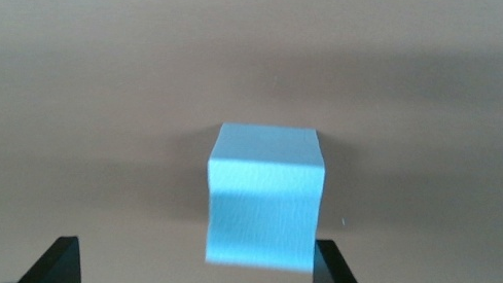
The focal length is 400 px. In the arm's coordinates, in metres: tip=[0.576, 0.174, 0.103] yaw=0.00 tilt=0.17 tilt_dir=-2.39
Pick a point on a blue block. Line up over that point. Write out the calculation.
Blue block: at (263, 195)
Going straight down, the gripper lands at: (214, 201)
Error right in the image ≈ 0.025 m
Error up in the image ≈ 0.005 m
Image right, in the arm's axes = (cos(yaw), sin(yaw)) = (cos(0.00), sin(0.00)) = (1.000, 0.000)
Image up, in the arm's axes = (-sin(yaw), cos(yaw)) = (0.000, 1.000)
Move = error right × image right + error up × image up = 0.025 × (1.000, 0.000) + 0.005 × (0.000, 1.000) = (0.025, 0.005) m
Goal = tip + move = (0.576, 0.174) + (0.025, 0.005) = (0.601, 0.179) m
Distance to move = √(0.025² + 0.005²) = 0.025 m
Lined up before the move (within 0.02 m)? 0.025 ≥ 0.02, so no
